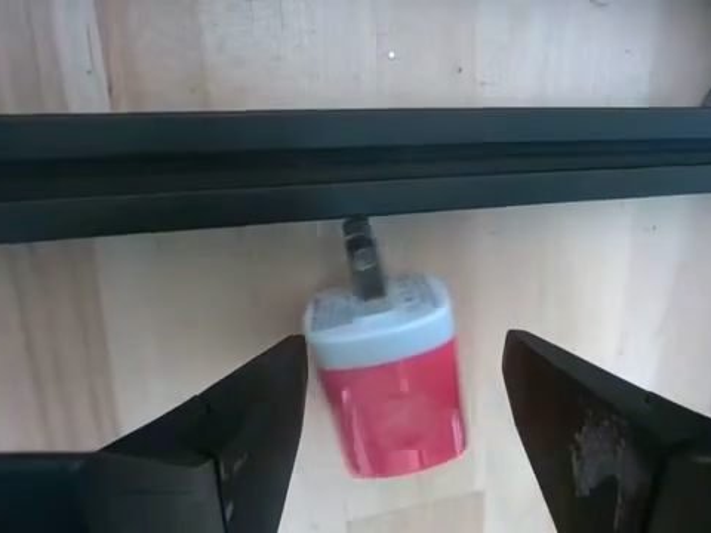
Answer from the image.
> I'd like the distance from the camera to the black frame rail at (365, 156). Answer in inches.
3.8
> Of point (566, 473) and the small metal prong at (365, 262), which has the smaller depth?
point (566, 473)
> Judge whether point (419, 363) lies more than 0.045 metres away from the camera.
Yes.
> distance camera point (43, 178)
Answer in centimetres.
8.3
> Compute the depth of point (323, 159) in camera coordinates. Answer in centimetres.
9.5
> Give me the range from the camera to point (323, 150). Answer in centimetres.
9.3
